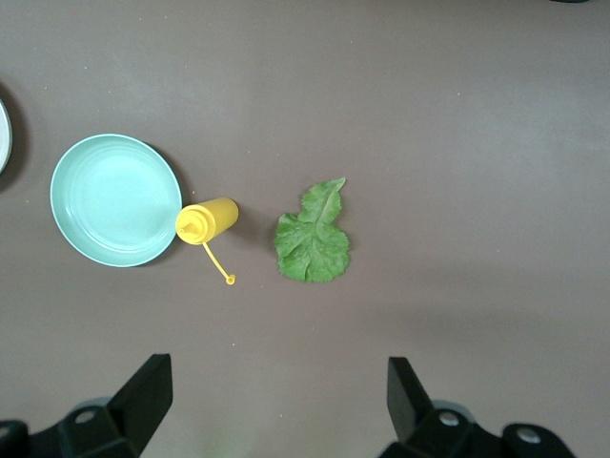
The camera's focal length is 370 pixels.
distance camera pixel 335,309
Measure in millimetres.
Somewhere near 593 millimetres.
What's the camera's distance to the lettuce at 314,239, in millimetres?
Maybe 563 millimetres.
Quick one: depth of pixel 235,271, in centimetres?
It's about 58.7 centimetres away.
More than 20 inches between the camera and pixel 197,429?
Yes
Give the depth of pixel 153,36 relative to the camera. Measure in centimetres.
It's about 52.5 centimetres away.
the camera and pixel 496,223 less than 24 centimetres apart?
No
